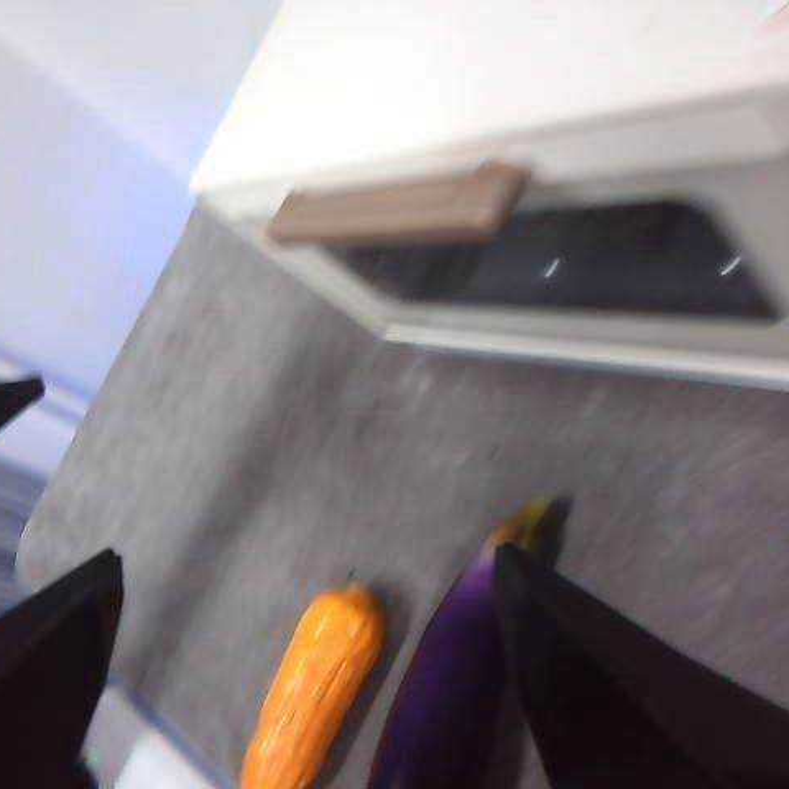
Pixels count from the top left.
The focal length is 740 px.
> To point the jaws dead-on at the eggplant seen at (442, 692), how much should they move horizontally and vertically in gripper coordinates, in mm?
right 63 millimetres and down 187 millimetres
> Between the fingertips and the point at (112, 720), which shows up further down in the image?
the point at (112, 720)
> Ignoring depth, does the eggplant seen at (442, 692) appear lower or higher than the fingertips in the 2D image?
lower
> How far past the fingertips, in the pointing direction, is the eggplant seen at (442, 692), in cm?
approx. 17.1 centimetres
